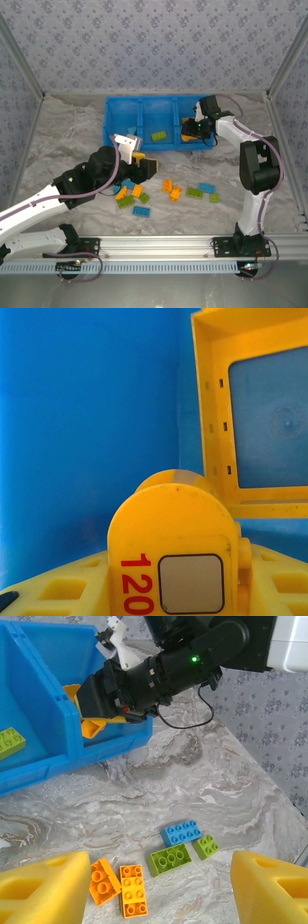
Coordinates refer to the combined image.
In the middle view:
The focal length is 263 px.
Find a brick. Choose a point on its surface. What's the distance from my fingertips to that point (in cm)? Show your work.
Where the fingertips would meet: at (178, 561), depth ~ 9.3 cm
Brick: at (174, 550), depth ~ 7.2 cm
Ahead = object depth - fingertip depth = 7.2 - 9.3 = -2.1 cm
Right of the fingertips ~ -0.1 cm
Down from the fingertips ~ -1.1 cm
Total distance = sqrt(ahead**2 + right**2 + down**2) = sqrt((-2.1)**2 + (-0.1)**2 + (-1.1)**2) = 2.4 cm
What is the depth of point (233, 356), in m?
0.144
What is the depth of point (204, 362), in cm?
14.0
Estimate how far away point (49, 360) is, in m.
0.084
